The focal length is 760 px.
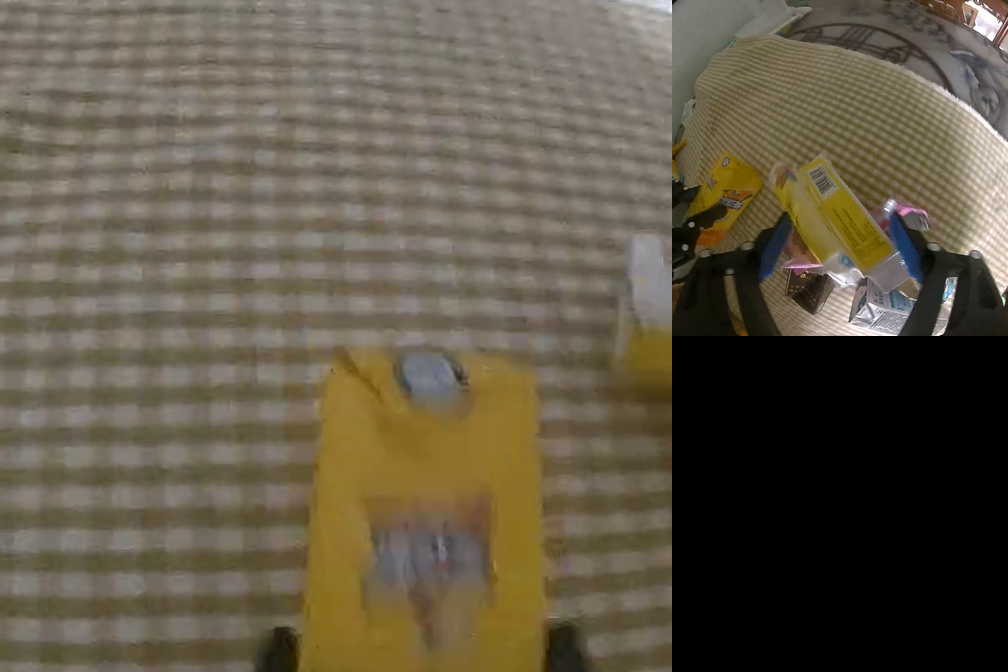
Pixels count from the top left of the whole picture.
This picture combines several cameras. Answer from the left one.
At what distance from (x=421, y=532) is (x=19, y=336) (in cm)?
12.4

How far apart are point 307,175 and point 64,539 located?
0.398ft

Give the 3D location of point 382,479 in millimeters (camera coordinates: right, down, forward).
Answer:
(7, 22, 113)

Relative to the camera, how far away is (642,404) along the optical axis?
19.4 cm

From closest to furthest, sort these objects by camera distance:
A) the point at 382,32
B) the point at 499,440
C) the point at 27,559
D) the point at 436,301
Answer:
the point at 499,440 → the point at 27,559 → the point at 436,301 → the point at 382,32

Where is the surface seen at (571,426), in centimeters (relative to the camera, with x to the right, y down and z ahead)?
(6.1, 2.3, 18.8)

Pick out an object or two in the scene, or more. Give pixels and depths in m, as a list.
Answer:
- iced-tea carton (418, 572): 0.104 m
- bench (3, 240): 0.195 m

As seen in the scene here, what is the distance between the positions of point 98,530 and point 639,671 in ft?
0.435

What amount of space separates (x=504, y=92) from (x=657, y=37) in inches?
3.85

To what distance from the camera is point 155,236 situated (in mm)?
201

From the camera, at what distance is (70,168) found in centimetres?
21.0

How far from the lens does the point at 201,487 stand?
0.168 m

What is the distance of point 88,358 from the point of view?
182 millimetres

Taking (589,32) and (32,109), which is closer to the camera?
(32,109)

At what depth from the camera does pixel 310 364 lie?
18.8cm

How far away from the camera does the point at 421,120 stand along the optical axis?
0.776ft

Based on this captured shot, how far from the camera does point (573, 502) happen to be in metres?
0.177

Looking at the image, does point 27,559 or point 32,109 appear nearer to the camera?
point 27,559
